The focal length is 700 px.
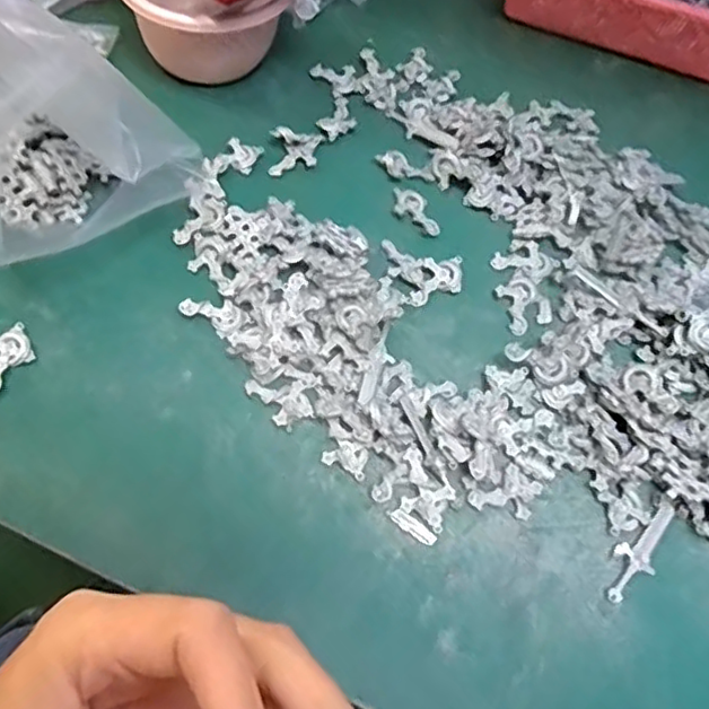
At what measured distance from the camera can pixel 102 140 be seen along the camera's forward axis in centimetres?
46.4

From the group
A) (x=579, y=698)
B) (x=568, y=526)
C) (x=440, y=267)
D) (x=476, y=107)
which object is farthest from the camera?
(x=476, y=107)

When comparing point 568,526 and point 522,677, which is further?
point 568,526

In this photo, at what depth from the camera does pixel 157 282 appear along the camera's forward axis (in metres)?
0.503

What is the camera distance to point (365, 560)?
431 mm

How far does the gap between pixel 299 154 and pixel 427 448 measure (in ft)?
0.887

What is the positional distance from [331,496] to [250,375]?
0.322ft

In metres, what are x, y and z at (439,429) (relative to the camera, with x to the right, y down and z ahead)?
(0.053, 0.048, 0.463)

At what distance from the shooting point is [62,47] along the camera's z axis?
38.9cm

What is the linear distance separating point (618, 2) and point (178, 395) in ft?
1.865

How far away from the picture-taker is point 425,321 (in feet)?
1.712

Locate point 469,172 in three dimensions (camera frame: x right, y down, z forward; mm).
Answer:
(92, -149, 576)

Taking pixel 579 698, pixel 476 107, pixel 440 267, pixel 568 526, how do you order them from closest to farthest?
pixel 579 698
pixel 568 526
pixel 440 267
pixel 476 107

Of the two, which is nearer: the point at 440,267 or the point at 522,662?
the point at 522,662

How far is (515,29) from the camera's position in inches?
27.85

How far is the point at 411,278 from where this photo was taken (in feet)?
1.741

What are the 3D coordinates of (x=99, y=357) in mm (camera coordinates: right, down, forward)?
(-177, 2, 472)

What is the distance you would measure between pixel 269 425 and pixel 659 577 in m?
0.256

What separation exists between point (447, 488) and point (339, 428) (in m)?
0.077

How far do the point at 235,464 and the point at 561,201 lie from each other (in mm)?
333

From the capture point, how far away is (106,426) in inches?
17.56

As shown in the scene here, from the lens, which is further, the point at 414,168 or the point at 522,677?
the point at 414,168

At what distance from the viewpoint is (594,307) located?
530 millimetres
